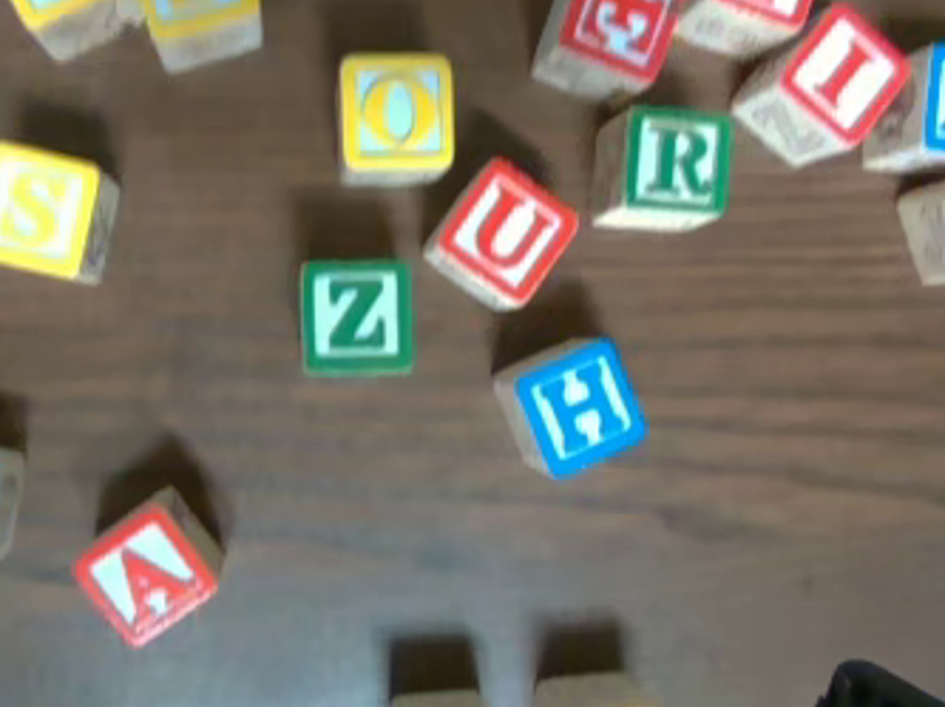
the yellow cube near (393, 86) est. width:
1.2 in
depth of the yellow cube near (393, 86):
9.7 in
